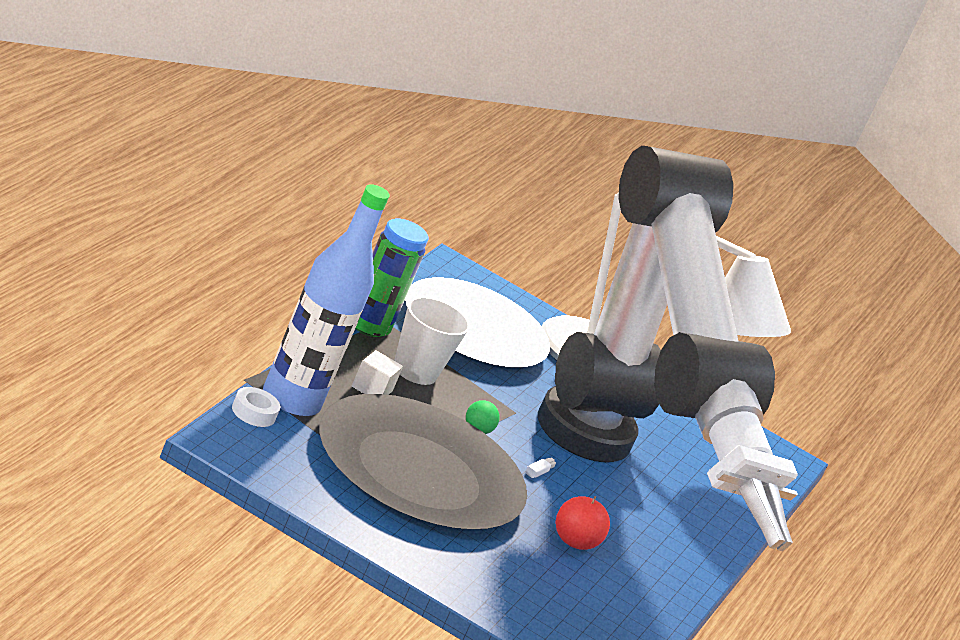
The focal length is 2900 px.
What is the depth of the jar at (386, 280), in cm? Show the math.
Actual size ≈ 15.8 cm
Edge pixels: (364, 333), (411, 222)
Size in pixels = √((411 - 364)² + (333 - 222)²) = 121 px
Distance = focal length × actual size / size in pixels = 2900 × 15.8 / 121 = 378.7 cm
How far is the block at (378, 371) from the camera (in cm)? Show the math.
Actual size ≈ 5.2 cm
Edge pixels: (368, 393), (386, 357)
Size in pixels = √((386 - 368)² + (393 - 357)²) = 40 px
Distance = focal length × actual size / size in pixels = 2900 × 5.2 / 40 = 377.0 cm
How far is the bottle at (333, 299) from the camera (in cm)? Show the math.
Actual size ≈ 7.4 cm
Edge pixels: (304, 287), (361, 311)
Size in pixels = √((361 - 304)² + (311 - 287)²) = 62 px
Distance = focal length × actual size / size in pixels = 2900 × 7.4 / 62 = 346.1 cm
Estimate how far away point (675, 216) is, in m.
3.549
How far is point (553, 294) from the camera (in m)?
6.180
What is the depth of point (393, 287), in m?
3.704
